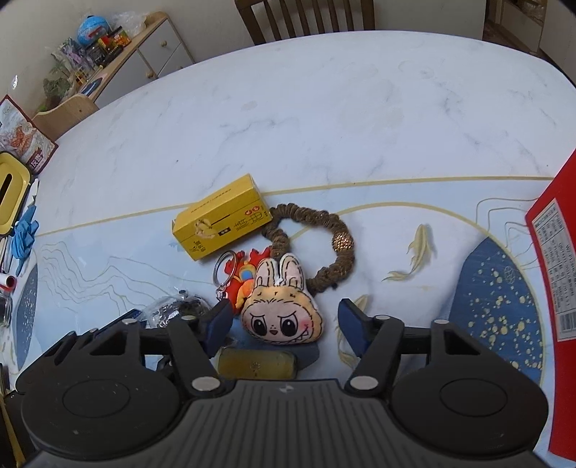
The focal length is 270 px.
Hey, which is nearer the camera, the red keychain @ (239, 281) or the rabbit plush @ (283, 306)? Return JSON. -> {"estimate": "rabbit plush"}
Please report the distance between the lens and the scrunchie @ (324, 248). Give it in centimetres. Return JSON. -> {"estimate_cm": 19.0}
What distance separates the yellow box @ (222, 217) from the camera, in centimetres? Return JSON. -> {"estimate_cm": 18.6}
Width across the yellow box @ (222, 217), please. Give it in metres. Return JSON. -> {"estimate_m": 0.039}
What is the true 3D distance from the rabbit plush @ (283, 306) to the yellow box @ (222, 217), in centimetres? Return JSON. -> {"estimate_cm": 7.7}
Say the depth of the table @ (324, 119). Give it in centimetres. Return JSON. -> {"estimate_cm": 24.4}
